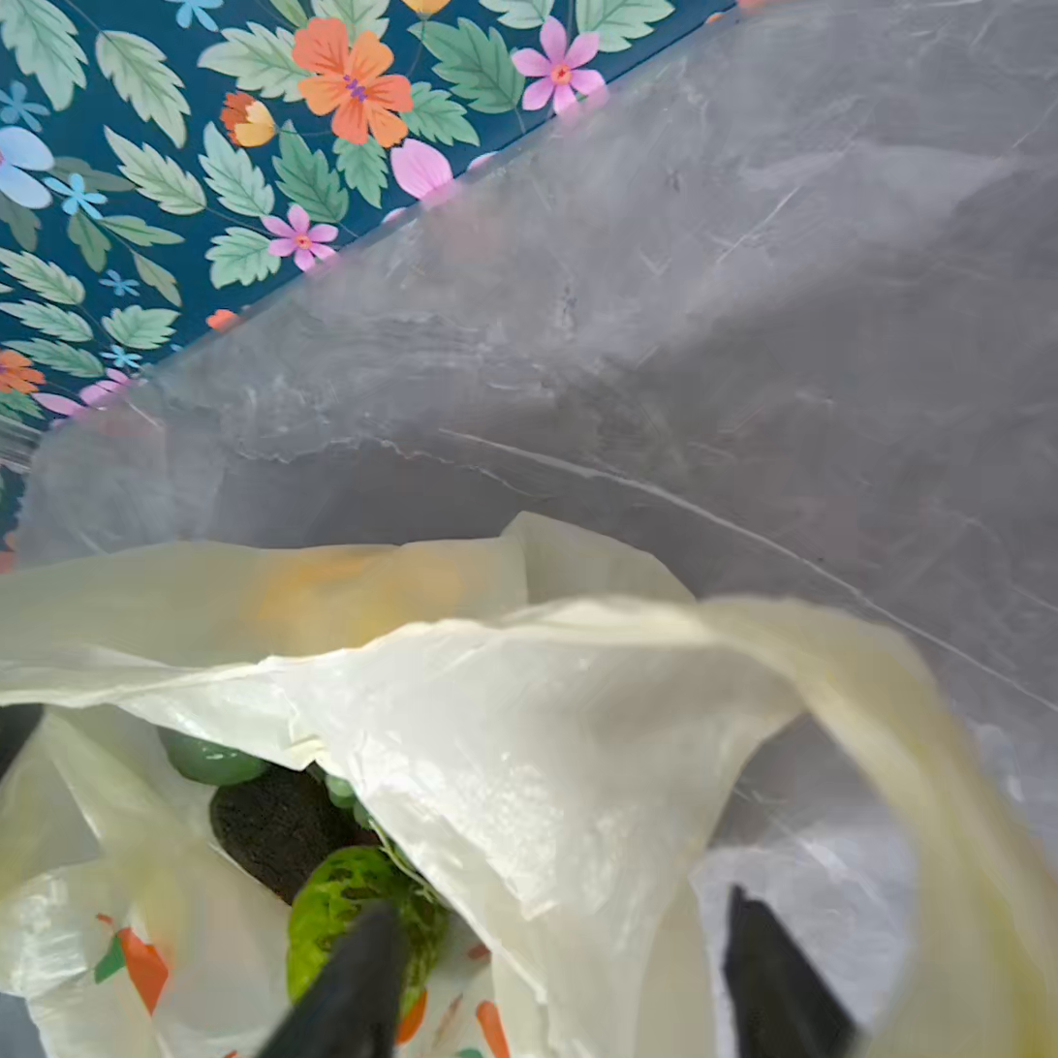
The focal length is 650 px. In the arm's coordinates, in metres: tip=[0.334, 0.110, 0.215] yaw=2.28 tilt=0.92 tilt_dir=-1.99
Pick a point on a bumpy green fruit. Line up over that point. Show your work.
Bumpy green fruit: pixel (332, 889)
Spot straight below the gripper: (794, 860)
Offset right in the picture: about -0.134 m
Offset up in the picture: about -0.009 m
Picture right, in the arm's axes = (cos(yaw), sin(yaw)) = (cos(2.28), sin(2.28)) = (-0.651, 0.759)
Picture up, in the arm's axes = (-sin(yaw), cos(yaw)) = (-0.759, -0.651)
Move = offset right * picture right + offset up * picture up = -0.134 * (-0.651, 0.759) + (-0.009) * (-0.759, -0.651) = (0.094, -0.096) m
New position = tip + move = (0.334, 0.110) + (0.094, -0.096) = (0.428, 0.014) m
Length of the move = sqrt(0.094^2 + (-0.096)^2) = 0.134 m
Lined up before the move (within 0.02 m)? 0.134 >= 0.02, so no
